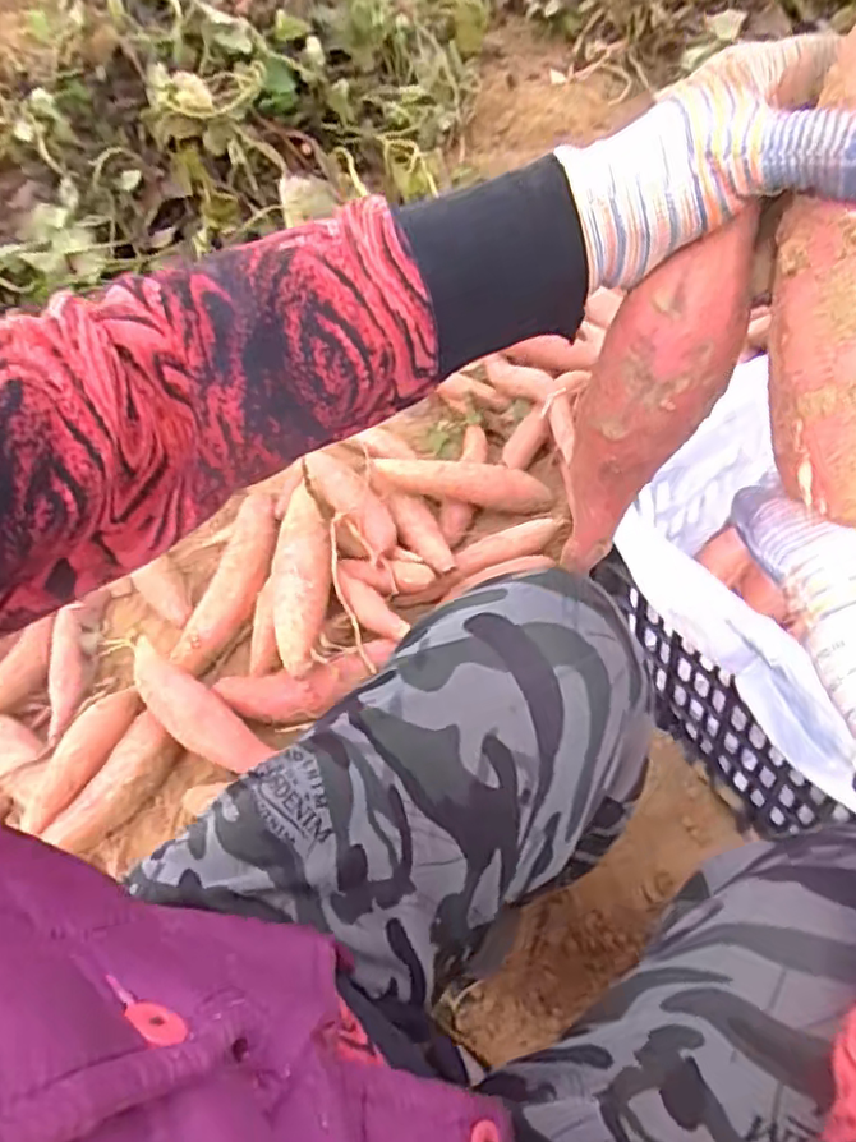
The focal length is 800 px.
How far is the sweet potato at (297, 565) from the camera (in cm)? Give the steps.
Endpoints: (302, 480), (302, 672)
True size ≈ 20.9 cm
Size in the image = 672 − 480 = 192 px
Distance from the camera = focal length × true size / size in the image = 800 × 20.9 / 192 = 87.1 cm
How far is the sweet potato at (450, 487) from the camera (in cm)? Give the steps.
Endpoints: (368, 468), (553, 497)
True size ≈ 21.6 cm
Size in the image = √((553 − 368)² + (497 − 468)²) = 187 px
Distance from the camera = focal length × true size / size in the image = 800 × 21.6 / 187 = 92.4 cm
